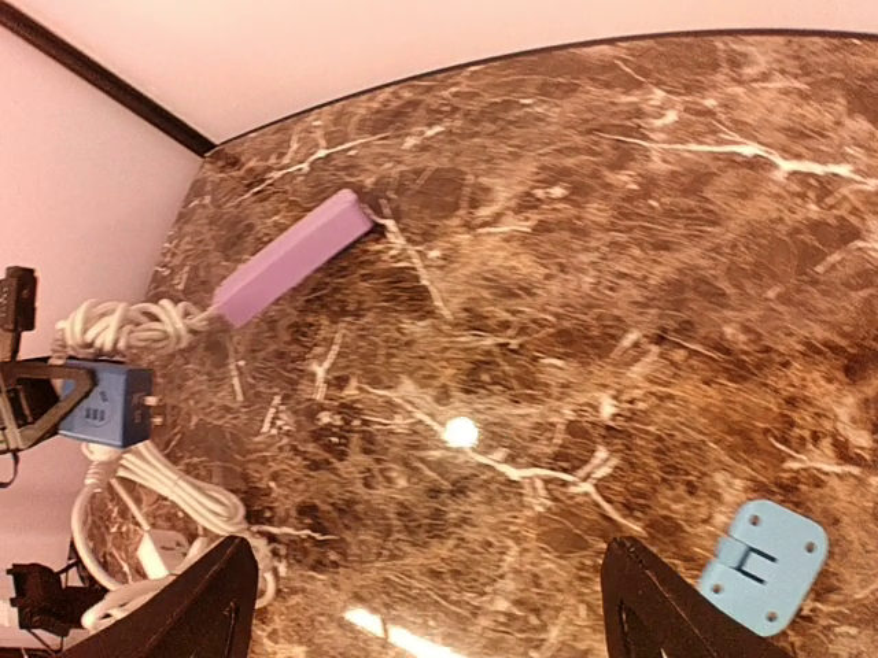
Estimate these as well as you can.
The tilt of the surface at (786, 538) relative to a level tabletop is 2°.
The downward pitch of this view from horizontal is 54°.
